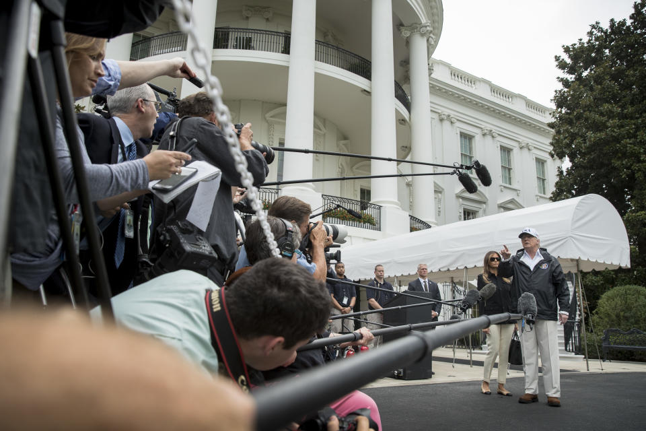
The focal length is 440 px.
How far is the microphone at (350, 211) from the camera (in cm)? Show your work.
Edges: (336, 204), (362, 218)
True size parallel to the image plane: about 32.3 cm
Size in the image = sqrt((362 - 336)^2 + (218 - 204)^2) = 30 px
Depth = focal length * true size / size in the image = 440 * 32.3 / 30 = 473.7 cm
